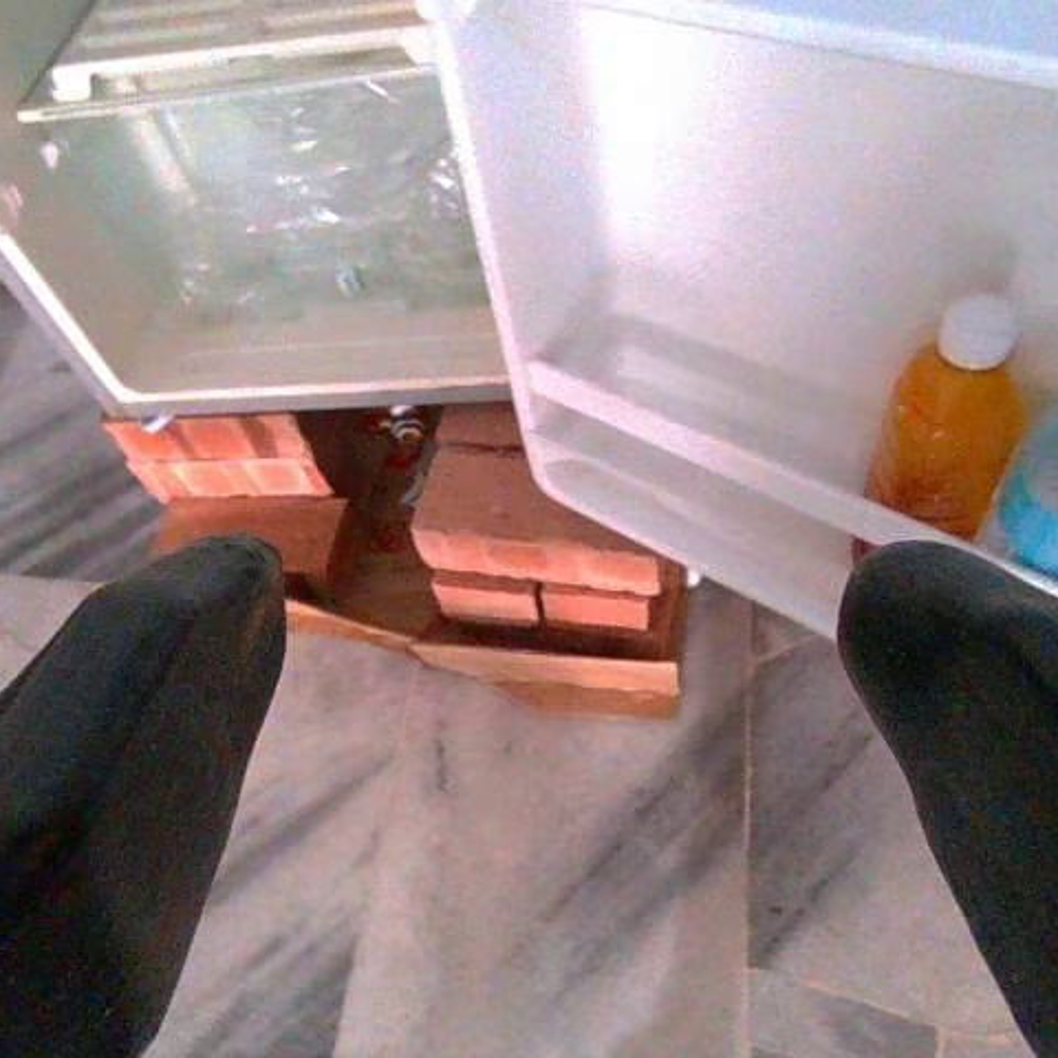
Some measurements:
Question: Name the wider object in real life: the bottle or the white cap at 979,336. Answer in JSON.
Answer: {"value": "bottle"}

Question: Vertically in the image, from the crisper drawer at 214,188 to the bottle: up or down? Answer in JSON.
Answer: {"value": "down"}

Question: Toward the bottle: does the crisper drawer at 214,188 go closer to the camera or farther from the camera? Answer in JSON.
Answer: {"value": "closer"}

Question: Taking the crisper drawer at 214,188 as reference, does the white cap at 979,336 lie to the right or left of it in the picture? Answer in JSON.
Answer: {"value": "right"}

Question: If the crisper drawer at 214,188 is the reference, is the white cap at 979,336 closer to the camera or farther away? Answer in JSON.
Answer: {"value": "closer"}

